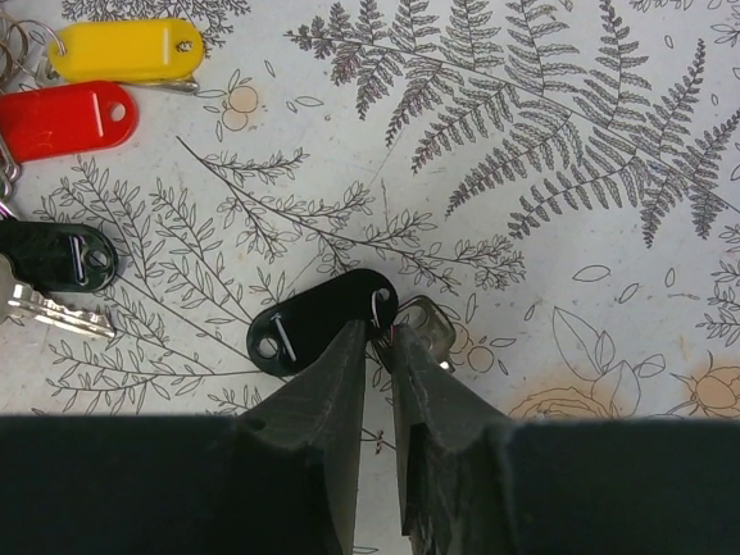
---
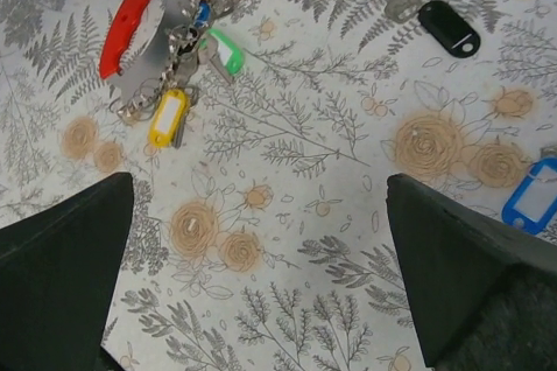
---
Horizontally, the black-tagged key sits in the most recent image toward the right.
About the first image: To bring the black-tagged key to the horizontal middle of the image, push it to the right.
